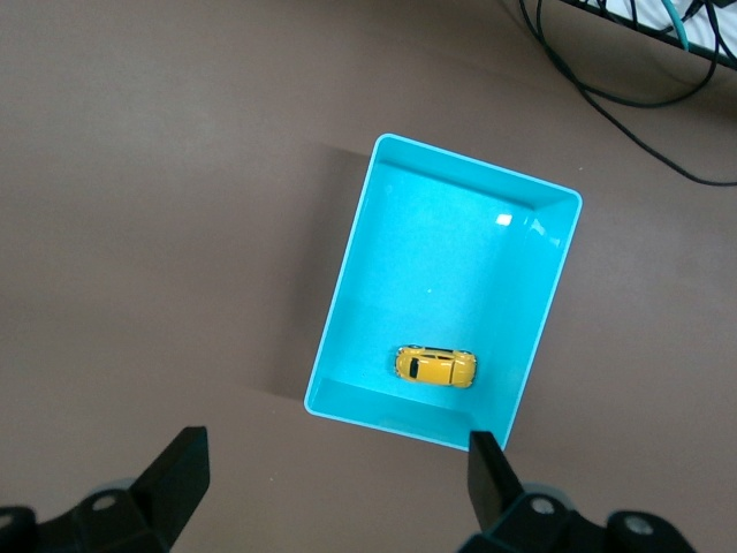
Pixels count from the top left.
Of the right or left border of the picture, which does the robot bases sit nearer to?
Left.

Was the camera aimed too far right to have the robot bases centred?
Yes.

